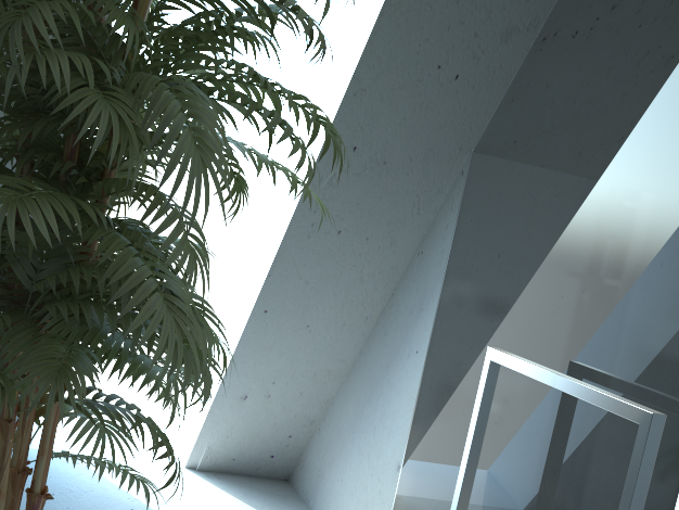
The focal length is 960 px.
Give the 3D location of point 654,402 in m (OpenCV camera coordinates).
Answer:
(0.62, 0.29, 1.94)

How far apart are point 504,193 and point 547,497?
856 millimetres

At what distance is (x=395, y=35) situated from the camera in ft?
8.61

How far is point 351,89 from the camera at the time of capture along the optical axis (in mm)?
2717

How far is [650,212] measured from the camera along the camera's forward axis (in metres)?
2.08

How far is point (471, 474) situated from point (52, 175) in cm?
123

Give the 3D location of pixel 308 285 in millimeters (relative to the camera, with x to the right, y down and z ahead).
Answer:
(-104, 103, 3198)

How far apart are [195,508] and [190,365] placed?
2.01 meters

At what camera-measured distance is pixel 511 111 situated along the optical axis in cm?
273

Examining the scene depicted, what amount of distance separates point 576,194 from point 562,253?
14 centimetres

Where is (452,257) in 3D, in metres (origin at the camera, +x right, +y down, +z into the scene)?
(0.33, 0.01, 2.90)

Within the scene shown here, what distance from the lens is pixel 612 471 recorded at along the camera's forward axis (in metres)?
2.02

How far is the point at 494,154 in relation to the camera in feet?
9.12

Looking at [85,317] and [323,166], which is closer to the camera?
[85,317]

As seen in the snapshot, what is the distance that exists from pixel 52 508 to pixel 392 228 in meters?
1.41

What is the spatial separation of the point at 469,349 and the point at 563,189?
54cm

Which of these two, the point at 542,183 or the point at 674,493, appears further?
the point at 542,183

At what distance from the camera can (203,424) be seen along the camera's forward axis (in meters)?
3.61

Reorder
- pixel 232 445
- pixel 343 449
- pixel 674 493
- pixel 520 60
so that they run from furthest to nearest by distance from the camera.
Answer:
1. pixel 232 445
2. pixel 343 449
3. pixel 520 60
4. pixel 674 493

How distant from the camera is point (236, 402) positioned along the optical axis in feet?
11.6

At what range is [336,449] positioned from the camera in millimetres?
3478

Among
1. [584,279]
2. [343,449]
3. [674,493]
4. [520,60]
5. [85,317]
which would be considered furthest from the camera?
[343,449]

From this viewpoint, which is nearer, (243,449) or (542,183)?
(542,183)
